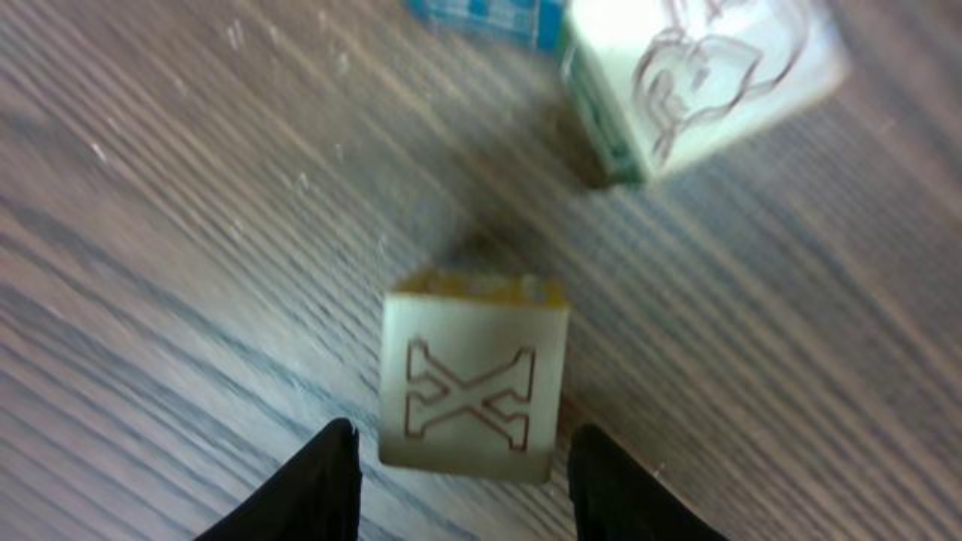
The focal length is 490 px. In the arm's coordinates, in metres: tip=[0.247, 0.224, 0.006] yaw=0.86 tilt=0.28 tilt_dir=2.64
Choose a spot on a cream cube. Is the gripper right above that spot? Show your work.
Cream cube: pixel (475, 328)
Going straight down, the gripper lands at: (475, 447)
Gap right in the image ≈ 0.001 m
Gap up in the image ≈ 0.027 m
Image right, in the arm's axes = (cos(yaw), sin(yaw)) = (cos(0.86), sin(0.86)) = (0.652, 0.758)
Image up, in the arm's axes = (-sin(yaw), cos(yaw)) = (-0.758, 0.652)
Move = gap right · image right + gap up · image up = 0.001 · (0.652, 0.758) + 0.027 · (-0.758, 0.652) = (-0.020, 0.018) m
Goal = tip + move = (0.247, 0.224) + (-0.020, 0.018) = (0.227, 0.242) m
Length of the move = √((-0.020)² + 0.018²) = 0.027 m
Lined up (within 0.02 m)? 0.027 ≥ 0.02, so no
